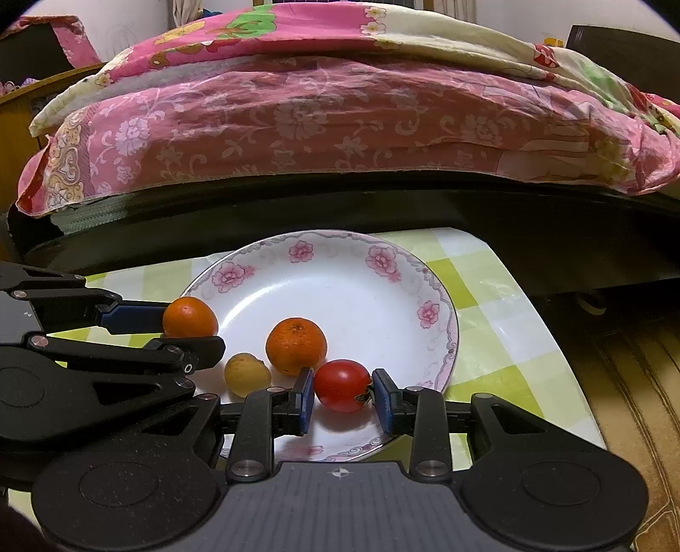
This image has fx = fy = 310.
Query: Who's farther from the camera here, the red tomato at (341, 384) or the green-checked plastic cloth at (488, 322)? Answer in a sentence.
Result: The more distant is the green-checked plastic cloth.
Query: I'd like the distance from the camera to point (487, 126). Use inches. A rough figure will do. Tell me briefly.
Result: Depth: 9 inches.
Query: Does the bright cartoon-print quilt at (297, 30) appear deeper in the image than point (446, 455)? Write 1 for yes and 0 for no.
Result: 1
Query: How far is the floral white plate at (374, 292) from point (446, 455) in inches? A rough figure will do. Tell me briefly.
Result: Somewhere around 7 inches.
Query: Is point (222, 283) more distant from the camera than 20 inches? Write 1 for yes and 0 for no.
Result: 0
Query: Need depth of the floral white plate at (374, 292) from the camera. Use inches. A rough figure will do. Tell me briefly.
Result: 9 inches from the camera.
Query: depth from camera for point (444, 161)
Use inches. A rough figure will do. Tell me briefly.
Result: Estimated at 10 inches.
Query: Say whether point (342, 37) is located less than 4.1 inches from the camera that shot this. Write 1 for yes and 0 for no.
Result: 0
